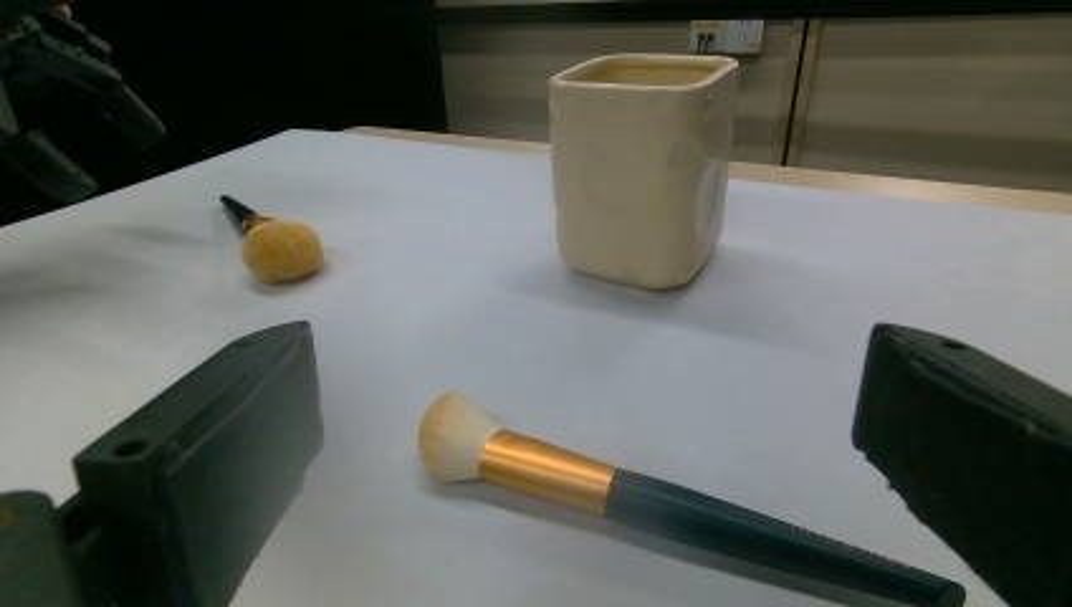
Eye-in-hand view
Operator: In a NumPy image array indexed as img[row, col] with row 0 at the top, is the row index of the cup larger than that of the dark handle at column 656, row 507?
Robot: No
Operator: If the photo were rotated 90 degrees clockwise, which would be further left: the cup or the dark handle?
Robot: The dark handle
